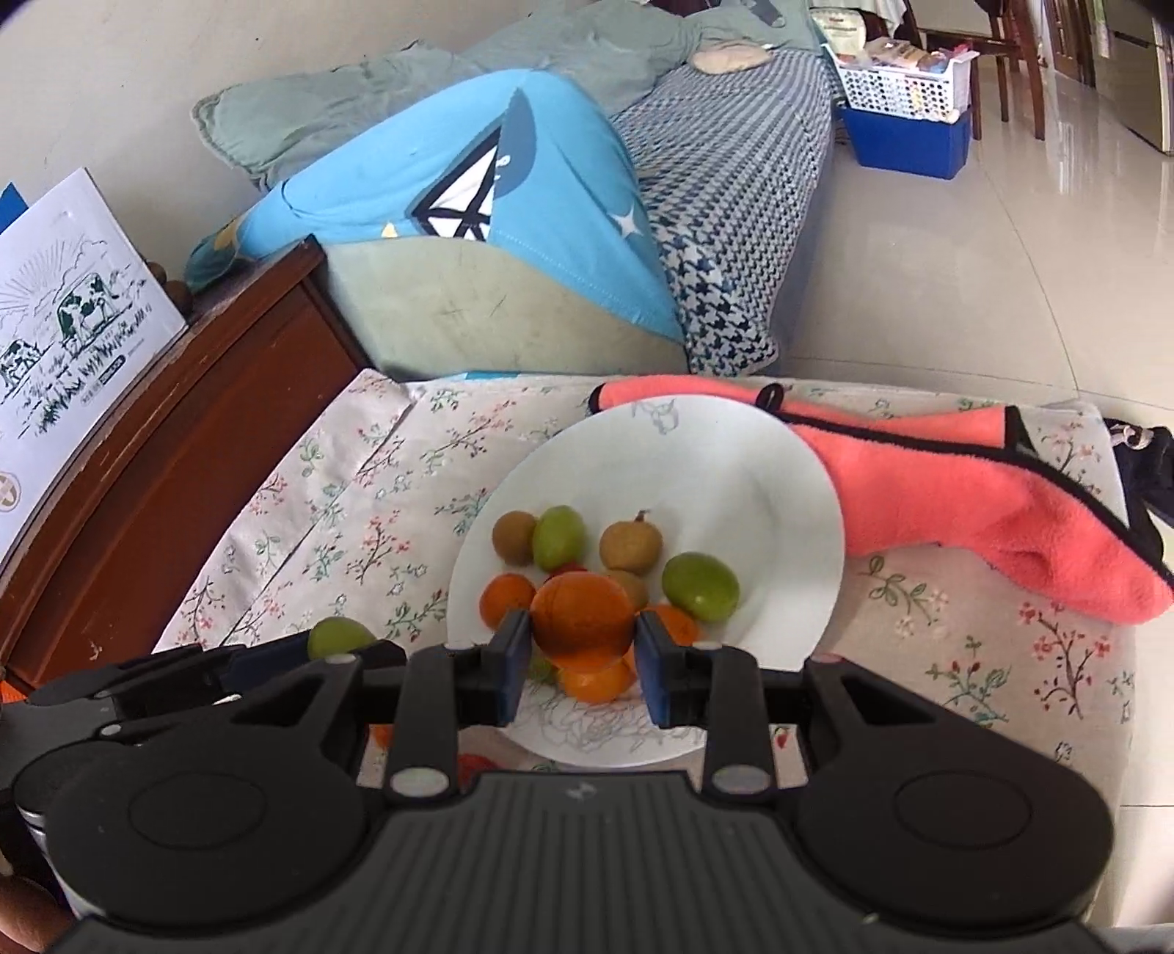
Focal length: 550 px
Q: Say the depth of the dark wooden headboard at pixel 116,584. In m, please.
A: 0.314
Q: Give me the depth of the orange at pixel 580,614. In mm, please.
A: 135
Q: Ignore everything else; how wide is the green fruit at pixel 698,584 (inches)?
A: 1.0
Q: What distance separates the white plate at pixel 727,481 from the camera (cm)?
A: 27.6
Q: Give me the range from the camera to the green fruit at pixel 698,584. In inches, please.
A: 8.8
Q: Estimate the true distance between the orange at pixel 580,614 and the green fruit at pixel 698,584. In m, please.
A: 0.101
